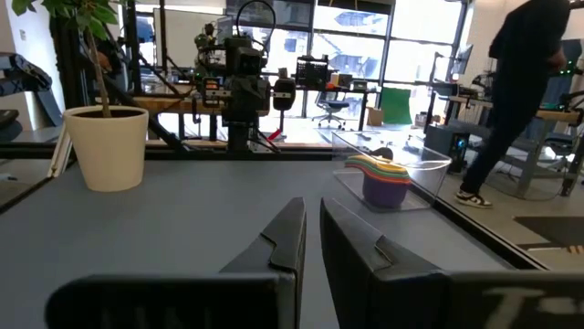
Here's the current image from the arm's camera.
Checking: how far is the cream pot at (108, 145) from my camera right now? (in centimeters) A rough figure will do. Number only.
47
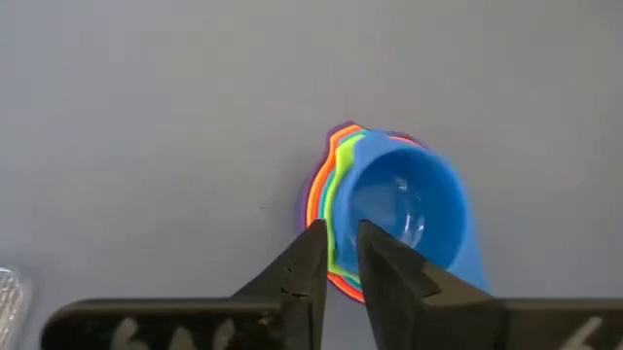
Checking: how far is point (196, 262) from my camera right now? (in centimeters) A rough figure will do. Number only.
17
